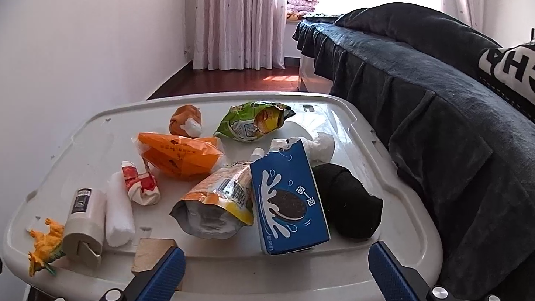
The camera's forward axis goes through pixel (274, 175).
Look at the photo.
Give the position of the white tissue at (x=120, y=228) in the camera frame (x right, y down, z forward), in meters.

-0.156, 0.044, 0.183

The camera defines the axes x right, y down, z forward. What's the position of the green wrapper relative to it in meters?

-0.044, -0.092, 0.323

